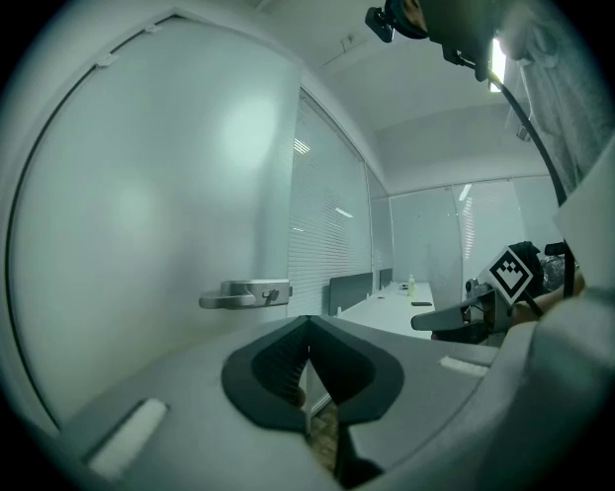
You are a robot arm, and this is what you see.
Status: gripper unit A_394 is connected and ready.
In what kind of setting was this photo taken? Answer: It was taken indoors, in what looks like an office-type room with glass partitions.
Distance of the spot at pixel (423,221) from the lens? Round it. Reply in plain English. Answer: The distance from the camera to the spot at pixel (423,221) is 200 cm.
Verify: the spot at pixel (438,251) has smaller depth from the camera than the spot at pixel (403,253). Answer: Yes
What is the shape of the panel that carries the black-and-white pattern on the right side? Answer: Square, tilted like a diamond
which one is more distant the handle @ (243,294) or the spot at pixel (420,200)
Reply in plain English. Answer: Of the handle @ (243,294) and the spot at pixel (420,200), the camera is farther from the spot at pixel (420,200).
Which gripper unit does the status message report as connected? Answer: A_394
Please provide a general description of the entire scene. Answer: The wide-angle photo shows an indoor space with a large frosted panel on the left and windows with blinds beyond it. A dark gripper is in the foreground, and a long white table stands further back. Another gripper-like device bearing a black-and-white marker is visible on the right.
Say the depth of the spot at pixel (170,247). Round it. Reply in plain English. Answer: The spot at pixel (170,247) appears at a camera distance of 31 cm.
